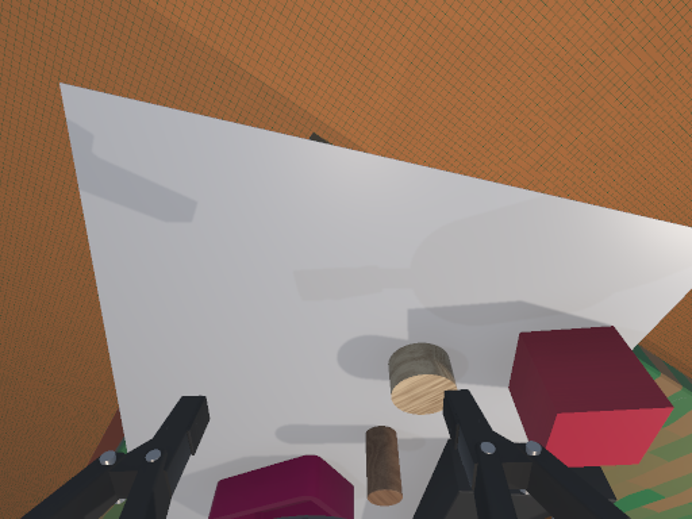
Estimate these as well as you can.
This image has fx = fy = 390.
Please report how much more distance separates the camera from the cylinder at pixel (383, 466) than from the block at pixel (585, 396). Answer in a sentence. The cylinder at pixel (383, 466) is 80 mm farther back.
Please report how much more distance separates the camera from the tray at pixel (283, 489) than from pixel (558, 391). Answer in a sentence. The tray at pixel (283, 489) is 116 mm farther back.
Please report how much more distance separates the camera from pixel (230, 454) than from pixel (268, 402). Answer in a sentence. Pixel (230, 454) is 47 mm farther back.
Please report how much more distance separates the camera from pixel (489, 83) than from pixel (196, 471). Answer in a sentence. Pixel (489, 83) is 440 mm farther back.
Please report how much more distance separates the camera from pixel (472, 102) than from pixel (438, 473). Answer in a sentence. Pixel (472, 102) is 484 mm farther back.
